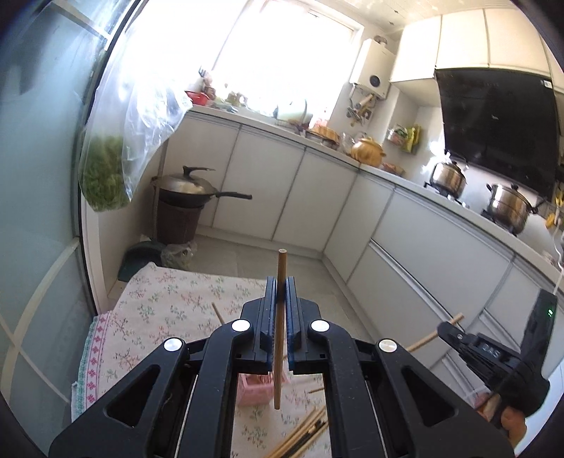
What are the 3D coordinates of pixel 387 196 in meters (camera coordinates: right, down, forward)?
(0.572, -0.180, 1.067)

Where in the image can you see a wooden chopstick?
(279, 328)

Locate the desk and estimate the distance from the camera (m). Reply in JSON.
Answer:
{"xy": [148, 310], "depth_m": 0.424}

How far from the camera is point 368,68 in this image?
1380 mm

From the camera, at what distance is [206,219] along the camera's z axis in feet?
4.262

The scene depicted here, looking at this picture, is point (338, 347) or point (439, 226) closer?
point (338, 347)

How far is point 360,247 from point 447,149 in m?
0.935

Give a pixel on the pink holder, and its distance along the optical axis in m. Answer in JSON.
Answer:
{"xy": [255, 386], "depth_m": 0.277}

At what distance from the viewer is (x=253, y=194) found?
4.236ft

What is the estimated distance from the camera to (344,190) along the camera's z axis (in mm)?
1404

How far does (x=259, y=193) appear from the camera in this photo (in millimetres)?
1297

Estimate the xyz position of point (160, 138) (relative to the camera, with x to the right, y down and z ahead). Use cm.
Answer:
(-18.9, -14.3, 27.9)

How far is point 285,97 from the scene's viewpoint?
1.425 meters

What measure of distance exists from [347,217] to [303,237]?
33.2 centimetres

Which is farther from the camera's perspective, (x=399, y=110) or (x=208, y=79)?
(x=399, y=110)

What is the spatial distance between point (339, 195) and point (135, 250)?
4.133 ft

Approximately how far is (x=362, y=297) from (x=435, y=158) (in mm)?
1199

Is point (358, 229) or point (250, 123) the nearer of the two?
point (250, 123)

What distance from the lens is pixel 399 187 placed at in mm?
997

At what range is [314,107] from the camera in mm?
1665
